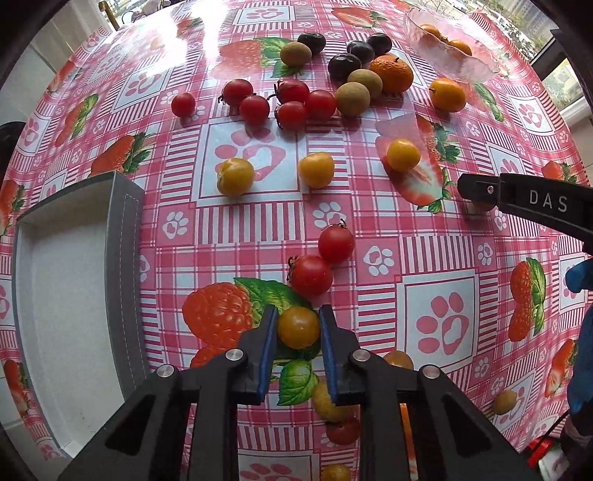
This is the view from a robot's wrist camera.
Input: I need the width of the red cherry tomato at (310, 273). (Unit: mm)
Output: 23 millimeters
